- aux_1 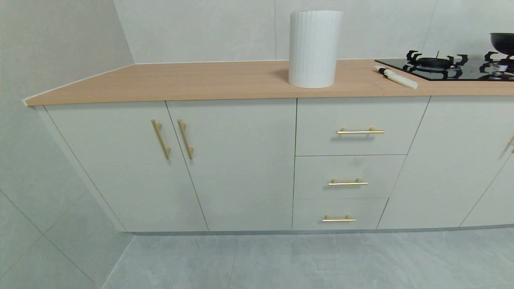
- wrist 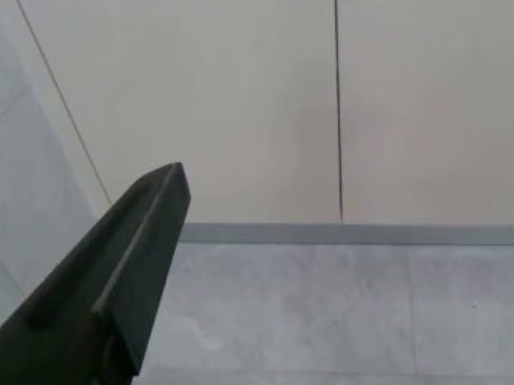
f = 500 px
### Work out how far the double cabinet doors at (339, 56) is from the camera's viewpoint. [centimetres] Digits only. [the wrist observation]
67.3

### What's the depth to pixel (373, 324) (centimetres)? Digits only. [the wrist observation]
85.8

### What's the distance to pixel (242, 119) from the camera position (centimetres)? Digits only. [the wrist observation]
77.4

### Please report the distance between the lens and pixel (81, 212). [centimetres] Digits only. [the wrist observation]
92.9

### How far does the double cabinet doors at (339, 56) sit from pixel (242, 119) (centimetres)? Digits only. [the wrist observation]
18.4

